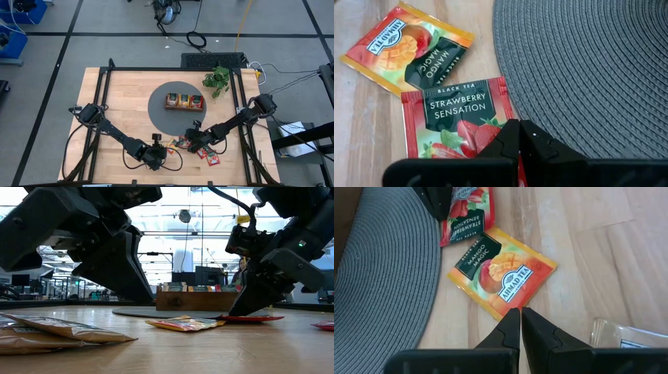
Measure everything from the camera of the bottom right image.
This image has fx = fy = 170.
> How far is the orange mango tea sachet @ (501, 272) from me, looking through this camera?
14.5 cm
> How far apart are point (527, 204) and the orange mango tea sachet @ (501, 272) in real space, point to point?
7.2 cm
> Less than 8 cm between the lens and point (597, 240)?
No
